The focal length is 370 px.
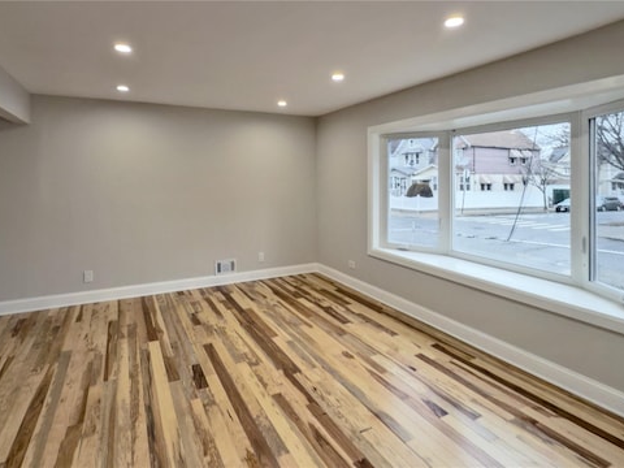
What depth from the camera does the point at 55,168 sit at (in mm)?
4353

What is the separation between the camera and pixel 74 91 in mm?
4100

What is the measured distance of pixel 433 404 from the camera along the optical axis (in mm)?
2394

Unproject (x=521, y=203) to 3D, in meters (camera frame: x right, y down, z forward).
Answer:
(2.03, -0.29, 3.53)

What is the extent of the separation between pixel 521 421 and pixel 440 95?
282cm

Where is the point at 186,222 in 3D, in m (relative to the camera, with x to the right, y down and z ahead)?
(-1.70, -0.15, 5.04)

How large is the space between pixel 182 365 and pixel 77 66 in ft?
8.96

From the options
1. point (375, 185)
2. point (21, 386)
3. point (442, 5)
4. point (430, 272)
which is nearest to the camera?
point (442, 5)

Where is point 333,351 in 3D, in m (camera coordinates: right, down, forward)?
(0.19, 1.02, 3.18)

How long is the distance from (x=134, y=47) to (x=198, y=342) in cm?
249

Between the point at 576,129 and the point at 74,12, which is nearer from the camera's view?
the point at 74,12

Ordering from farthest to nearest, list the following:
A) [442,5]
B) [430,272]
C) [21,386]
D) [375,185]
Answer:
[375,185]
[430,272]
[21,386]
[442,5]

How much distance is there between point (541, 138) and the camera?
324 cm

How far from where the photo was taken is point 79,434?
2159 mm

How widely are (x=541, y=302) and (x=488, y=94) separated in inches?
68.9

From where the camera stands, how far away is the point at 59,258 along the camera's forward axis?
4.43 metres

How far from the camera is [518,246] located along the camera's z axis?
139 inches

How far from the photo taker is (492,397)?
247 cm

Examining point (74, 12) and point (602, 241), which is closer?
point (74, 12)

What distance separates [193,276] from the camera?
202 inches

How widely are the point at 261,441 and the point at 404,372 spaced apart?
4.05 ft

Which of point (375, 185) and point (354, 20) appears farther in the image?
point (375, 185)

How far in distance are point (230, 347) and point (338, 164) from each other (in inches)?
121
